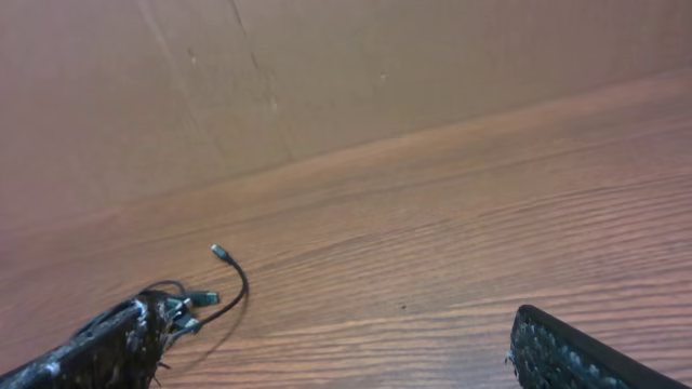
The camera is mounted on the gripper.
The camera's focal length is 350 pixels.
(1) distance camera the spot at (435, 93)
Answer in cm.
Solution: That's 58.4 centimetres.
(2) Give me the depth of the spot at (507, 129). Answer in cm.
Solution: I'd say 53.9 centimetres.
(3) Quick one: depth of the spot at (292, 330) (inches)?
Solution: Close to 13.2 inches.
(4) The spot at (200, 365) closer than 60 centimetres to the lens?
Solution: yes
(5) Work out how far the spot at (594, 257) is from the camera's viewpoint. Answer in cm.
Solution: Roughly 30.7 centimetres from the viewpoint.
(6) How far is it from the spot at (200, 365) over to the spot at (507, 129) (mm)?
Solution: The distance is about 514 millimetres.
